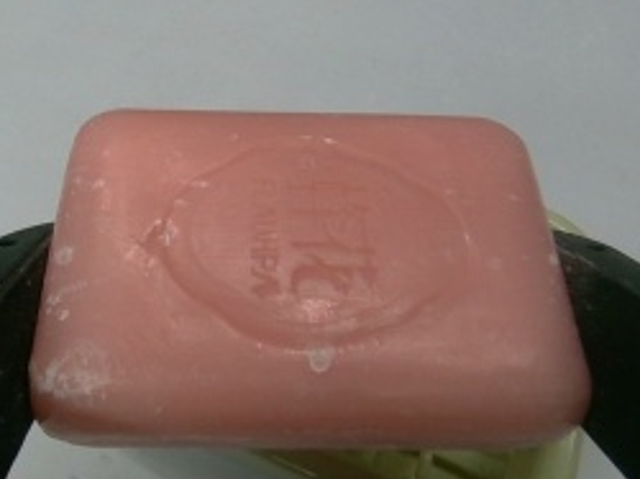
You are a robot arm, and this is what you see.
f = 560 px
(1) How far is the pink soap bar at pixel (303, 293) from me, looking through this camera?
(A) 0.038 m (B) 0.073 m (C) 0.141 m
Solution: B
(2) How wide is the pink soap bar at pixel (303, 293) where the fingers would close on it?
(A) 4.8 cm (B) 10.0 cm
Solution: A
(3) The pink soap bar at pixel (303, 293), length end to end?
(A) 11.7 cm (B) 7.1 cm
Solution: B
